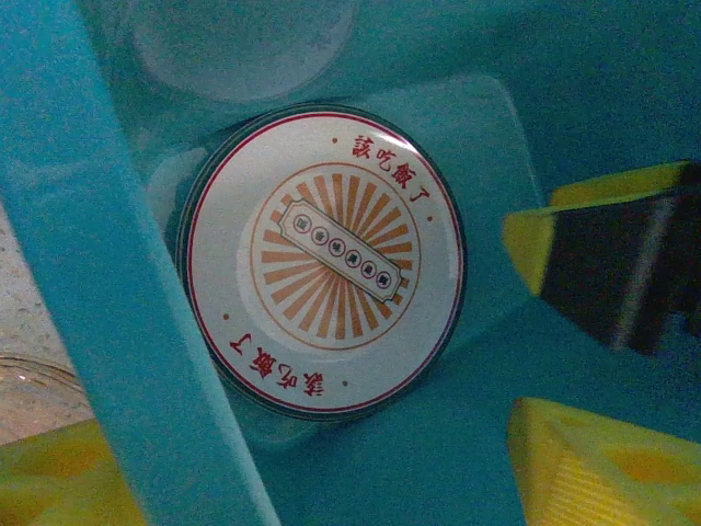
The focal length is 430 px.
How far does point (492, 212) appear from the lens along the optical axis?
1.065 ft

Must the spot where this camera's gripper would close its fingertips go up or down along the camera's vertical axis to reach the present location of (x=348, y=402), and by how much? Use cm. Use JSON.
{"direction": "down", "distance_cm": 4.7}

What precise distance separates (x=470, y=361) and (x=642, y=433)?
0.212 metres

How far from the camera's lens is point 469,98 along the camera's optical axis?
1.040 ft

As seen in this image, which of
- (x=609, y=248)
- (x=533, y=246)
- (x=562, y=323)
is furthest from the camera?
(x=562, y=323)

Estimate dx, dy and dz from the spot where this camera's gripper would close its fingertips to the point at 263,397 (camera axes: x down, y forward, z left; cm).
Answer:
(3.8, 13.5, 4.8)

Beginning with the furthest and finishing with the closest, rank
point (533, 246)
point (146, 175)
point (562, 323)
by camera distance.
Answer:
point (562, 323) > point (146, 175) > point (533, 246)

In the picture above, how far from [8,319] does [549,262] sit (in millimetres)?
235

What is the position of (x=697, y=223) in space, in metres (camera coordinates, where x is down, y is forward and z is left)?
(-0.013, 0.140, -0.115)

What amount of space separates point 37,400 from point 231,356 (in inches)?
3.40

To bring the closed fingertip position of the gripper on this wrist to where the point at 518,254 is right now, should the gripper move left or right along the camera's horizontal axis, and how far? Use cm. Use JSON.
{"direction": "right", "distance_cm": 7.2}

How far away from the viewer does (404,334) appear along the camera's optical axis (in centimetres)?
26.6

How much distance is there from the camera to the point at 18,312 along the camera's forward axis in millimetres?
191

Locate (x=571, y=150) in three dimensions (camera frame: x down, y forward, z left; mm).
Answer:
(-83, 315, -165)

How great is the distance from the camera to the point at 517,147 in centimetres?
34.0

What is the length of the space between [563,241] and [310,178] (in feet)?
0.450

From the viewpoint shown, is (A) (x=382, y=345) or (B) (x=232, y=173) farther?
(A) (x=382, y=345)

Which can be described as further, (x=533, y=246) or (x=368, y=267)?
(x=368, y=267)

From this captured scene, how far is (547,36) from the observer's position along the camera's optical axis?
0.279 metres

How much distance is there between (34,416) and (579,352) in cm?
28.7

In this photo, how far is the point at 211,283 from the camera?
216 millimetres

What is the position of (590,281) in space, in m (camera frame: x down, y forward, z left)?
(0.007, 0.159, -0.090)

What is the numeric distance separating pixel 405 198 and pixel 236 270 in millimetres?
115

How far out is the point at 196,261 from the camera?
213 millimetres

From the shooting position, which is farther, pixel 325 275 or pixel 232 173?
pixel 325 275

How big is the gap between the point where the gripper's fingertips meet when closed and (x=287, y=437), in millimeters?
170

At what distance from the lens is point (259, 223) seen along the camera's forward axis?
22.9 cm
